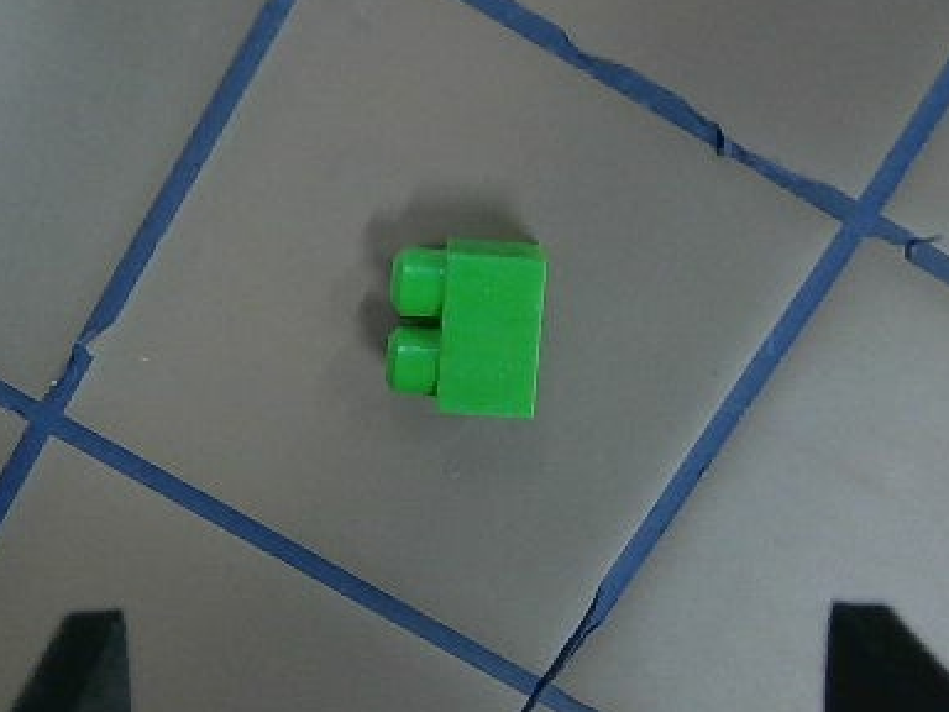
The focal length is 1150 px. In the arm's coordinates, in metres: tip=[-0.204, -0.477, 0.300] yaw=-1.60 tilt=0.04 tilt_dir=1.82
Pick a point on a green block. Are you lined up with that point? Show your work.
Green block: at (470, 295)
Going straight down, the gripper lands at: (448, 289)
Gap right in the picture ≈ 0.008 m
Gap up in the picture ≈ -0.003 m
Picture right, in the arm's axes = (cos(yaw), sin(yaw)) = (cos(-1.60), sin(-1.60)) = (-0.029, -1.000)
Picture up, in the arm's axes = (-sin(yaw), cos(yaw)) = (1.000, -0.029)
Move = gap right × picture right + gap up × picture up = 0.008 × (-0.029, -1.000) + (-0.003) × (1.000, -0.029) = (-0.003, -0.008) m
New position = tip + move = (-0.204, -0.477) + (-0.003, -0.008) = (-0.207, -0.485) m
Distance to move = √((-0.003)² + (-0.008)²) = 0.009 m
Lined up (within 0.02 m)? 0.009 < 0.02, so yes
